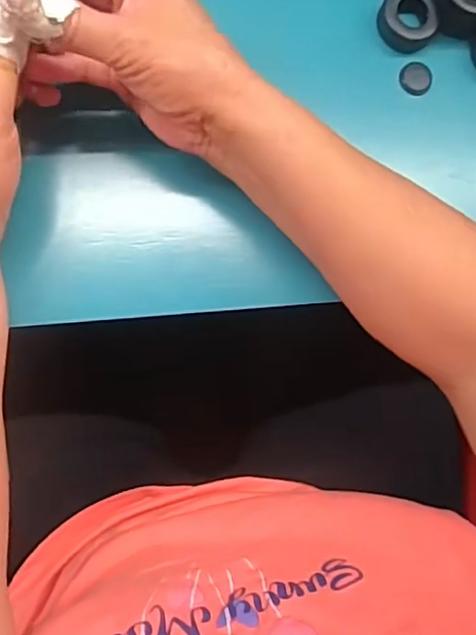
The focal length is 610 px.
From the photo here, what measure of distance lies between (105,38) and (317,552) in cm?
28.2

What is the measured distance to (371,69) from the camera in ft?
1.324

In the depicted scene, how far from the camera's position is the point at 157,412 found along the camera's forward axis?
1.951 feet

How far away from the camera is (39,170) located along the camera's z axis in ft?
1.218

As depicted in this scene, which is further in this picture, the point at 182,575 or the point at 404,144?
the point at 404,144

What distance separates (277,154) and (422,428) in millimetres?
310

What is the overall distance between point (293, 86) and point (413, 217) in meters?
0.152

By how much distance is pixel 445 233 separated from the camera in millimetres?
310

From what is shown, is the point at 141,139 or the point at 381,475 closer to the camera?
the point at 141,139

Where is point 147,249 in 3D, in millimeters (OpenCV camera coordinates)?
(-54, -41, 365)

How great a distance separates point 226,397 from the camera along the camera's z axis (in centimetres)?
59.2

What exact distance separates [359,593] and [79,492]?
1.181 feet

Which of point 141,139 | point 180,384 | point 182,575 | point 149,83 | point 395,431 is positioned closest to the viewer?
point 149,83

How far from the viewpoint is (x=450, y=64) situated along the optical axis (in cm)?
39.9

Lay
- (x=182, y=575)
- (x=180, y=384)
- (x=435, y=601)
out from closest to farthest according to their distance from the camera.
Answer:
1. (x=435, y=601)
2. (x=182, y=575)
3. (x=180, y=384)

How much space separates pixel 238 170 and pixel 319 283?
0.264 ft

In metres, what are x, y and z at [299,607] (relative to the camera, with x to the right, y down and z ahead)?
(0.030, 0.140, 0.292)

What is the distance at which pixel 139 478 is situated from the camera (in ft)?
1.939

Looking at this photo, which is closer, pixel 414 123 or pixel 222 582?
pixel 222 582

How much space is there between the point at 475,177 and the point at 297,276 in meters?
0.140

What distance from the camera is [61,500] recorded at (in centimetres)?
57.2

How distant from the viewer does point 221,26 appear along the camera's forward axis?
0.411 metres

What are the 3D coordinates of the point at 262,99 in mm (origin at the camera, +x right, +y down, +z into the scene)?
(12, -108, 304)
